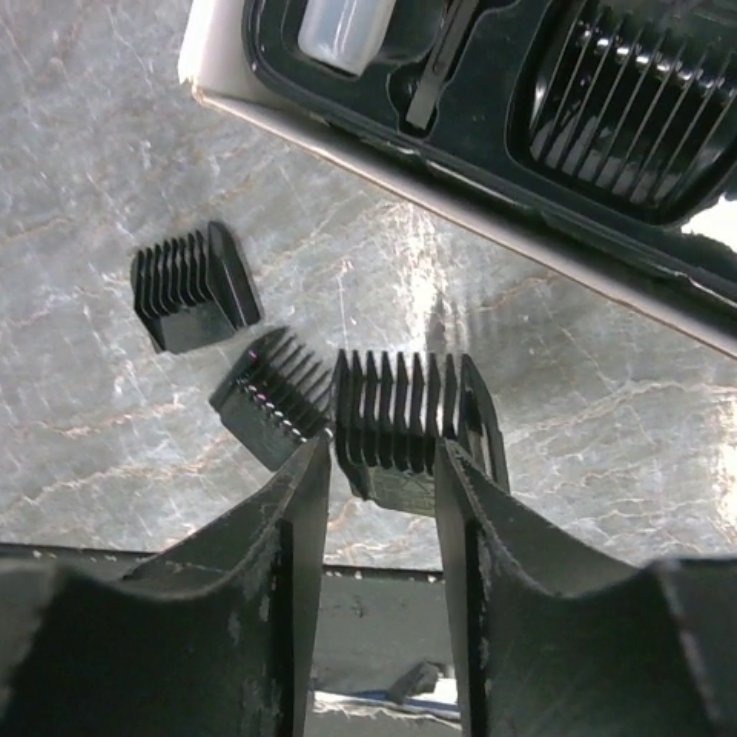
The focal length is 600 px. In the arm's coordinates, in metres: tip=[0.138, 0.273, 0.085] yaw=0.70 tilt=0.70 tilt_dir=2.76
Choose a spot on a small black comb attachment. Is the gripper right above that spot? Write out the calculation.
Small black comb attachment: pixel (272, 399)
Spot straight below the gripper: (395, 441)
Error right in the picture ≈ -0.071 m
Error up in the picture ≈ -0.012 m (measured in the arm's xy plane; from this camera angle, the point appears above the landing spot)
Picture right, in the arm's axes = (cos(yaw), sin(yaw)) = (cos(0.70), sin(0.70)) = (0.765, 0.644)
Picture up, in the arm's axes = (-sin(yaw), cos(yaw)) = (-0.644, 0.765)
Move = error right × picture right + error up × picture up = -0.071 × (0.765, 0.644) + (-0.012) × (-0.644, 0.765) = (-0.047, -0.055) m
Goal = tip + move = (0.138, 0.273) + (-0.047, -0.055) = (0.091, 0.218) m
Length of the move = √((-0.047)² + (-0.055)²) = 0.072 m
Lined up (within 0.02 m)? 0.072 ≥ 0.02, so no
